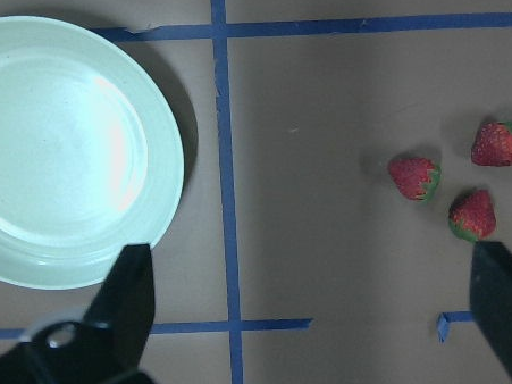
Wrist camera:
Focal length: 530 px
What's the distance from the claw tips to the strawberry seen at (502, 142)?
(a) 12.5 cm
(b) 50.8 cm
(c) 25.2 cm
c
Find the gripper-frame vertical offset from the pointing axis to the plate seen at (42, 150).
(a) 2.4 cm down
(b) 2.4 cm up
a
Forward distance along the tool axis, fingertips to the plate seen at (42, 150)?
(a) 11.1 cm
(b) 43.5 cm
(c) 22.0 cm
c
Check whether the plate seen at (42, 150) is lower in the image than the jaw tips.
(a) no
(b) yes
a
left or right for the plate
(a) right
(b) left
b
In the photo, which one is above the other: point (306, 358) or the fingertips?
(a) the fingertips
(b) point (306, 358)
a
